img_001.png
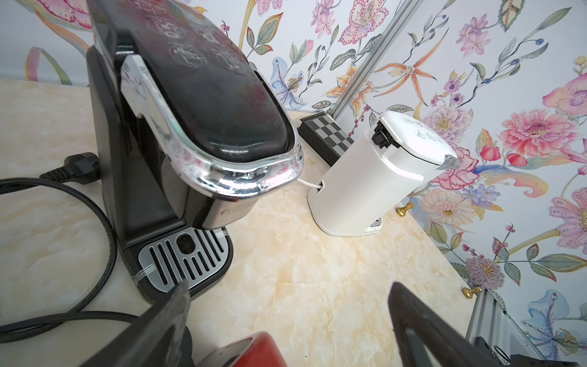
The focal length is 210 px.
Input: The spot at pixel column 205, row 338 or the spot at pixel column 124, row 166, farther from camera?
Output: The spot at pixel column 205, row 338
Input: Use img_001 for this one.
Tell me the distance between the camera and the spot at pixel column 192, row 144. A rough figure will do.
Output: 102 mm
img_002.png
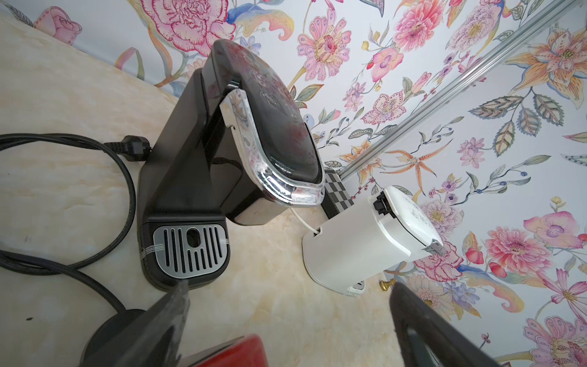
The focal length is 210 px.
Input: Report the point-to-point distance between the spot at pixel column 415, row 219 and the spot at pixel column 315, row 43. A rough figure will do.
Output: 430 mm
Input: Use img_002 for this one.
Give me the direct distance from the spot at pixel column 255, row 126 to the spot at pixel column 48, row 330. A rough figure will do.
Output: 254 mm
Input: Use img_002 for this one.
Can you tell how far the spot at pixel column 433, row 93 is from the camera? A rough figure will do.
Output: 748 mm
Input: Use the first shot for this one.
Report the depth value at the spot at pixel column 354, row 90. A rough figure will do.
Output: 827 mm
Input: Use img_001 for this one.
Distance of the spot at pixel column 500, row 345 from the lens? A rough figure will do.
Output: 485 mm
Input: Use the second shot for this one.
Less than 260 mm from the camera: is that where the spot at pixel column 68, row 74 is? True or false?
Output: False
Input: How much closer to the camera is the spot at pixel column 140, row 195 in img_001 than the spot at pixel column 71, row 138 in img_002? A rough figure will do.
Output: 65 mm
